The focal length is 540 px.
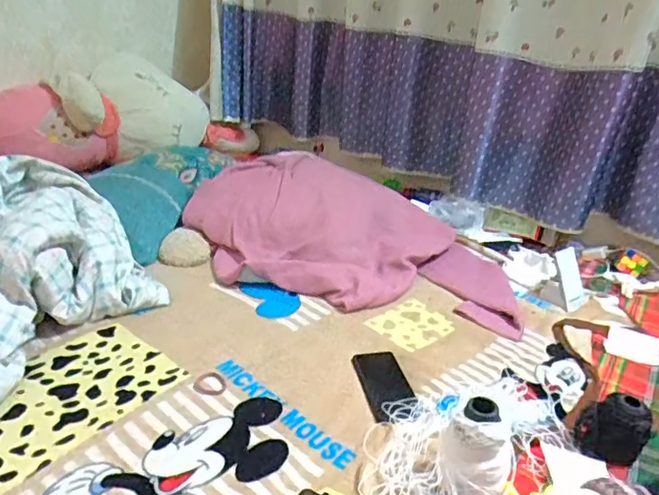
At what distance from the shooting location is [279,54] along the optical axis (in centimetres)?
175.6

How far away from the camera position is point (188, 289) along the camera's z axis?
1072 mm

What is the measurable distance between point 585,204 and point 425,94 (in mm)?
515

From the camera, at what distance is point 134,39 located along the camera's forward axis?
5.684 feet

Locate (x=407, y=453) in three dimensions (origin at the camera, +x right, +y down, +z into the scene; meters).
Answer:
(0.108, 0.286, 0.746)

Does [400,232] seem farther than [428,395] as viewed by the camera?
Yes

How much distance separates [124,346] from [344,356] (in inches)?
14.56

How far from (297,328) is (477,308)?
379 mm

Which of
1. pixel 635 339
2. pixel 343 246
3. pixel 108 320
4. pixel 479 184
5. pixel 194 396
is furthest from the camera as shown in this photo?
pixel 479 184

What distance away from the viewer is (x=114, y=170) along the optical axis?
4.181 ft

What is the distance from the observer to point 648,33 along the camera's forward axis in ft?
3.984

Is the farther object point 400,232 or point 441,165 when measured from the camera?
point 441,165

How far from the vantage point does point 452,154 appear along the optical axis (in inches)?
61.13

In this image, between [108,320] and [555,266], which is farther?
[555,266]

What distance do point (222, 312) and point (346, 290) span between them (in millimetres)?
250

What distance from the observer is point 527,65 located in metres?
1.314

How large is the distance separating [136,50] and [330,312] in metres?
1.214

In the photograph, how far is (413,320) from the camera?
104.9cm

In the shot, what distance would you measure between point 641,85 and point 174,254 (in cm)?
108.7

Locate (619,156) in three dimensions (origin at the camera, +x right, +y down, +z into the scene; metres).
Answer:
(0.699, -0.220, 1.292)

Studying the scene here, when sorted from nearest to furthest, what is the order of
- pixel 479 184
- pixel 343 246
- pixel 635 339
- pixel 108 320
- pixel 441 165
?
pixel 108 320
pixel 635 339
pixel 343 246
pixel 479 184
pixel 441 165

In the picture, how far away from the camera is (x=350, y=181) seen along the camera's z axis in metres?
1.355

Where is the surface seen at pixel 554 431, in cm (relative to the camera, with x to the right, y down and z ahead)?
(33.6, 27.4, 80.0)
